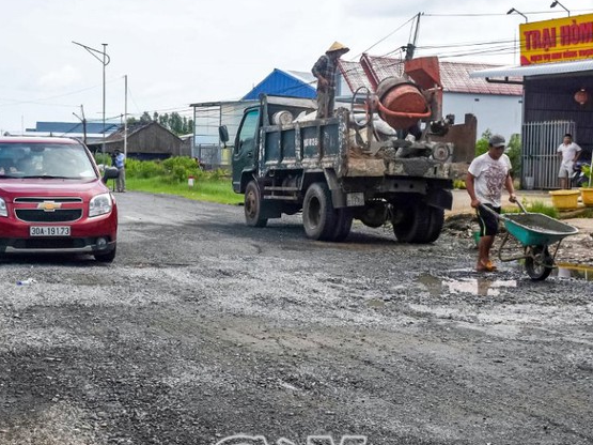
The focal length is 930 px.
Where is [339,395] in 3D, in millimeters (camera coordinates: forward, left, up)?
(5618, -260, -1049)

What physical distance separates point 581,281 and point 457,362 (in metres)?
5.10

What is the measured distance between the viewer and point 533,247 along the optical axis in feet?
36.4

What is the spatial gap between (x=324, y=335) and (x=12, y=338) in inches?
94.9

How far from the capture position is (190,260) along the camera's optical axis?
40.6 ft

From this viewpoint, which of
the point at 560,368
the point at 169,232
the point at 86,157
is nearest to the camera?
the point at 560,368

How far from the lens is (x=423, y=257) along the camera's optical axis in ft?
44.5

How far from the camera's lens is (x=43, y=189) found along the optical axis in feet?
38.6

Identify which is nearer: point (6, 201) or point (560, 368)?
point (560, 368)

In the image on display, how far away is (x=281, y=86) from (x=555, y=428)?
55554 mm

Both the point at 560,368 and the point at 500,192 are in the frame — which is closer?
the point at 560,368

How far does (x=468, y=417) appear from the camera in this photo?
17.1 feet

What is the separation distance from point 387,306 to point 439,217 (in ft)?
22.2

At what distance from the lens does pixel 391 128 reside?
49.4 feet

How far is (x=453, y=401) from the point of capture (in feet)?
18.1

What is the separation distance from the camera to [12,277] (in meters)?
10.4

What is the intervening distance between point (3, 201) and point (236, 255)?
128 inches

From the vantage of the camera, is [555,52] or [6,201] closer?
[6,201]

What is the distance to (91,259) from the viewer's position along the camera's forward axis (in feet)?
40.7

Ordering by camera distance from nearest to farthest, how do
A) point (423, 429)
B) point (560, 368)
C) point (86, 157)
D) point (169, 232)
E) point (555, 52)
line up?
point (423, 429) → point (560, 368) → point (86, 157) → point (169, 232) → point (555, 52)

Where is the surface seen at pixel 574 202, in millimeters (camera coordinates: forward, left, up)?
(18176, -5484, 391)

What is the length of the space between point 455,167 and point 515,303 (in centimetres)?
581

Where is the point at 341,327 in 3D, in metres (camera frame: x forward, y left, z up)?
(7.80, -0.38, -0.89)
